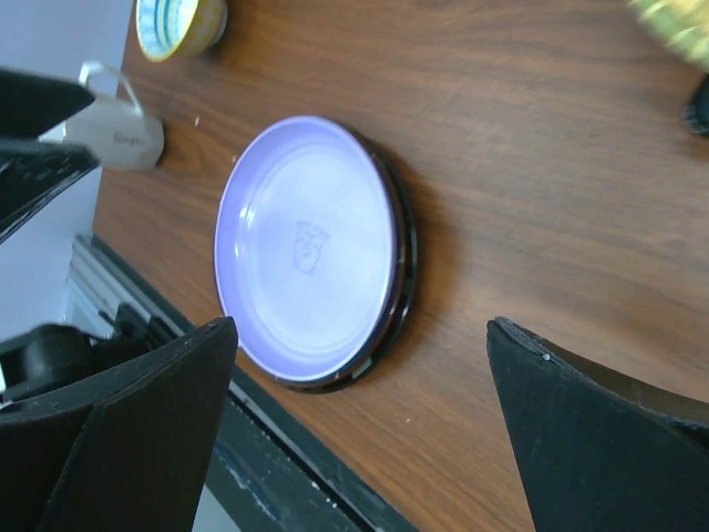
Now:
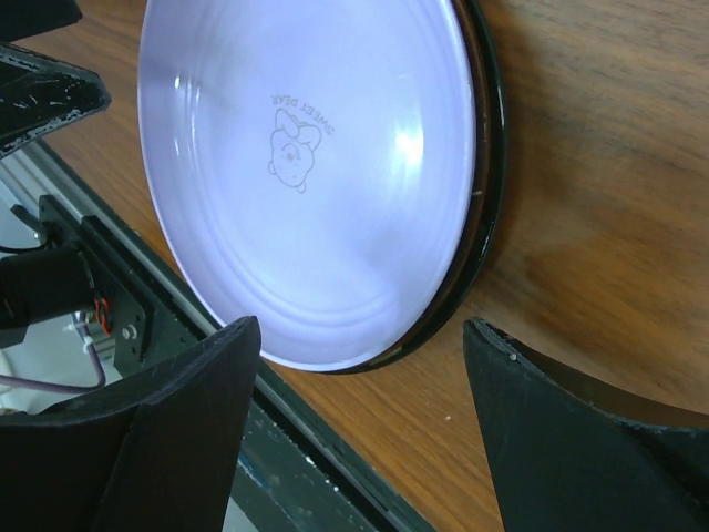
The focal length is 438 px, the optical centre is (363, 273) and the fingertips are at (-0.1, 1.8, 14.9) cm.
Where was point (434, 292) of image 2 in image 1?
[382, 313]
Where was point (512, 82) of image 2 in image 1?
[421, 209]
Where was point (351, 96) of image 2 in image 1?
[340, 219]
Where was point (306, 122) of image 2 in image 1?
[315, 234]
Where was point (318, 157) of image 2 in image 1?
[321, 254]
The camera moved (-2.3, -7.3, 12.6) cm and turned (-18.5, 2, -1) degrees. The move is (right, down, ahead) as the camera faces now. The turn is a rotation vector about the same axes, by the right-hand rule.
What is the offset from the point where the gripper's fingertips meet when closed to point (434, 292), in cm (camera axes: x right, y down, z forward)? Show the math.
In image 1: (382, 313)
Lens distortion: small
Without the rotation = (382, 313) rotated by (18.5, -2, 1) degrees = (367, 170)
Disparity in y = 170 - 292 = -122 px
Pixels from centre = 170 - 273 = -103 px
Depth = (focal length * move down - pixels from centre * move ahead) / disparity = (438 * (-7.3) - (-103) * 12.6) / (-122) = (-3197.4 - (-1297.8)) / (-122) = -1899.6 / (-122) = 15.6 cm
Right of the camera = (x - centre x) * depth / focal length = (434 - 363) * 15.6 / 438 = 2.5 cm
Down from the camera = (y - centre y) * depth / focal length = (292 - 273) * 15.6 / 438 = 0.7 cm
From the fingertips = (right, down, depth) - fingertips = (2.5, 0.7, 15.6) - (-0.1, 1.8, 14.9) = (2.6, -1.1, 0.7) cm
Between the fingers? maybe
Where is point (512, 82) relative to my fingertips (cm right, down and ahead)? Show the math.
In image 1: (421, 209)
Lens distortion: small
Without the rotation = (421, 209) rotated by (18.5, -2, 1) degrees = (413, 53)
Disparity in x = 413 - 512 = -99 px
Pixels from centre = 413 - 363 = 50 px
Depth = (focal length * move right - pixels from centre * move ahead) / disparity = (438 * (-2.3) - 50 * 12.6) / (-99) = (-1007.4 - 630) / (-99) = -1637.4 / (-99) = 16.5 cm
Right of the camera = (x - centre x) * depth / focal length = (512 - 363) * 16.5 / 438 = 5.6 cm
Down from the camera = (y - centre y) * depth / focal length = (82 - 273) * 16.5 / 438 = -7.2 cm
From the fingertips = (right, down, depth) - fingertips = (5.6, -7.2, 16.5) - (-0.1, 1.8, 14.9) = (5.7, -9.0, 1.6) cm
Between the fingers? no
